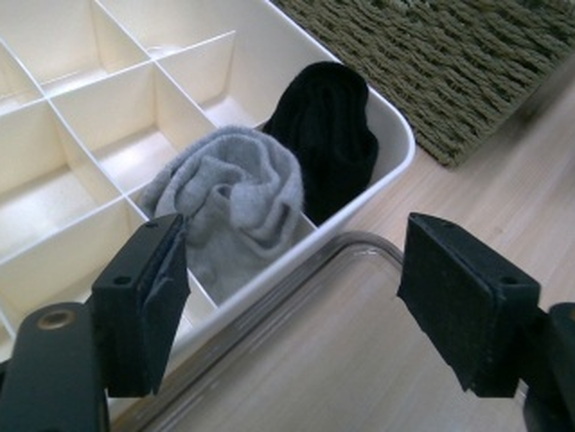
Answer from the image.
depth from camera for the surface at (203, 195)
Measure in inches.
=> Around 6.1 inches.
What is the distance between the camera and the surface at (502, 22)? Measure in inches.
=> Around 8.7 inches.
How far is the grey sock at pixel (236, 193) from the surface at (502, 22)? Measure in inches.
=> Around 7.2 inches.
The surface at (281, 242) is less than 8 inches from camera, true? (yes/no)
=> Yes.
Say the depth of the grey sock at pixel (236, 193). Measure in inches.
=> Around 5.8 inches.
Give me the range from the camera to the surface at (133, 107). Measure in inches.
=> Around 8.3 inches.
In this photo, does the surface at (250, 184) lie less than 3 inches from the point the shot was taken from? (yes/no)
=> No.
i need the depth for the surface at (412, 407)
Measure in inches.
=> Around 7.7 inches.
